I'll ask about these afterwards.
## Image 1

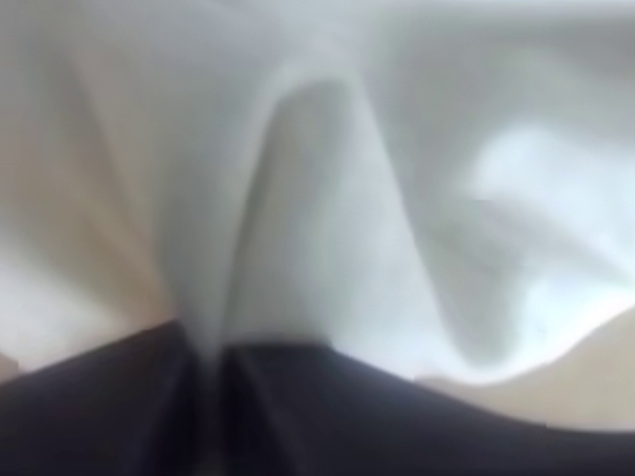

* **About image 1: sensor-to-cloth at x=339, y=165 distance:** 0.108 meters
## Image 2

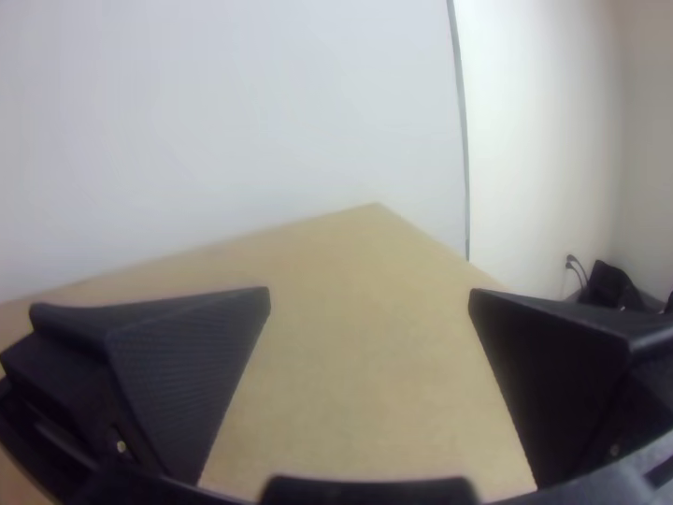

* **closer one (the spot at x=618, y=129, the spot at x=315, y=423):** the spot at x=315, y=423
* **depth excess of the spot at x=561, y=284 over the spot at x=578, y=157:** 0.240 meters
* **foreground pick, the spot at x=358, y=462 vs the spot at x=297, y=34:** the spot at x=358, y=462
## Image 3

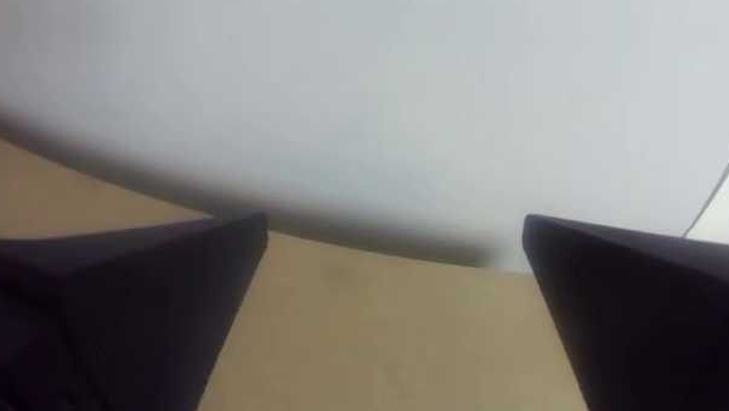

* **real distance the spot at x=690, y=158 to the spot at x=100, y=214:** 0.794 meters
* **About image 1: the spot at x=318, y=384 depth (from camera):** 0.074 meters
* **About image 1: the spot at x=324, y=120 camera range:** 0.108 meters
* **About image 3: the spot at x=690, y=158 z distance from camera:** 0.497 meters
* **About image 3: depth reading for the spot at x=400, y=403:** 0.327 meters
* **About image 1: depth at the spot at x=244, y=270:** 0.104 meters
